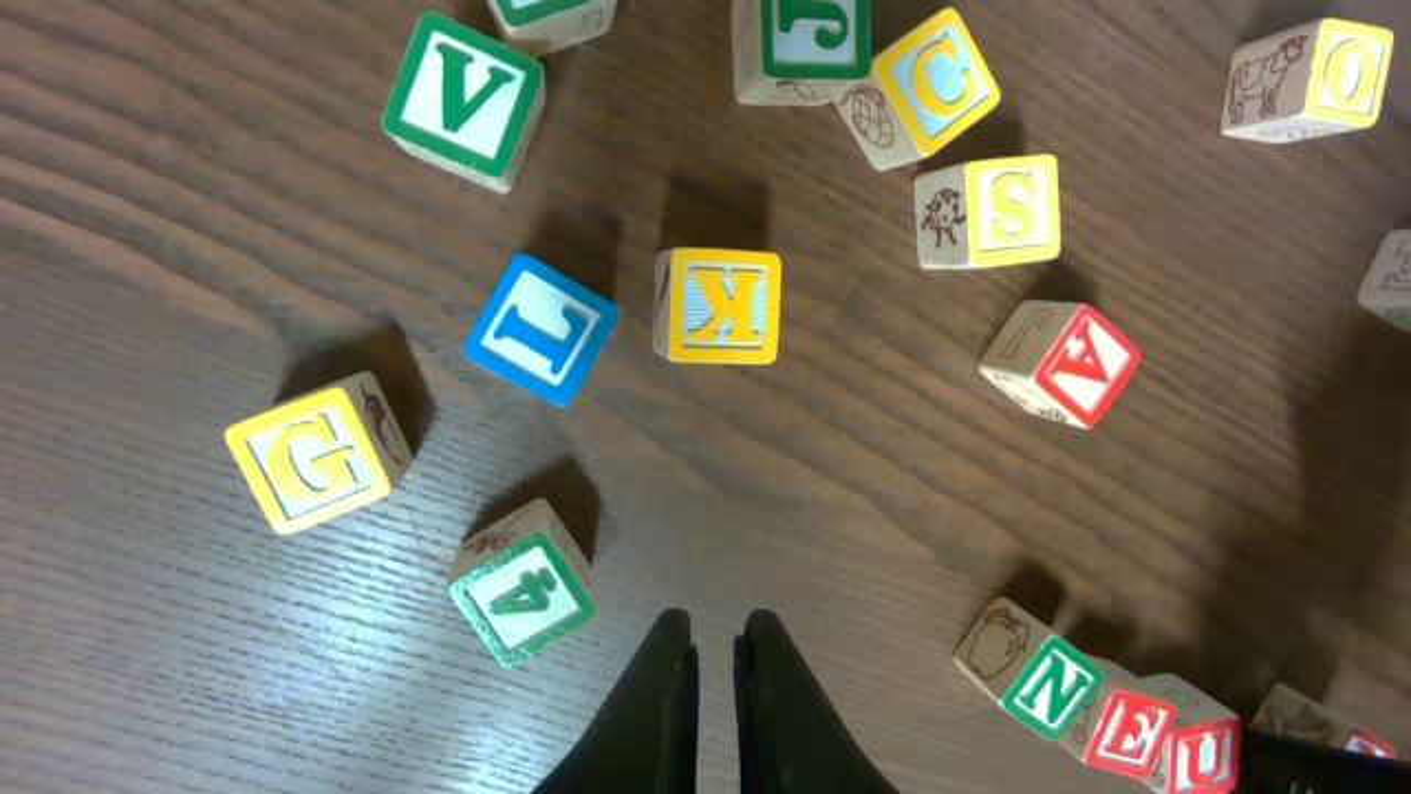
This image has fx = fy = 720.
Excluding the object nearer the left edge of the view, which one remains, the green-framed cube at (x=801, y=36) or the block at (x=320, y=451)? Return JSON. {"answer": "the green-framed cube"}
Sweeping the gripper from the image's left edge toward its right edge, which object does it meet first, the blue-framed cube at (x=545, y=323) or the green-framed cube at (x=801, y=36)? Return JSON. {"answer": "the blue-framed cube"}
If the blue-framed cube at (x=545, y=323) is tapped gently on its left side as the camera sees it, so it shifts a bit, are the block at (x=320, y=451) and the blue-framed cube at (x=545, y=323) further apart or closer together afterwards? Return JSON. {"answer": "further apart"}
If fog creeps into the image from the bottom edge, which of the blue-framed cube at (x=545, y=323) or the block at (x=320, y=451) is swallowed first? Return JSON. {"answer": "the block"}
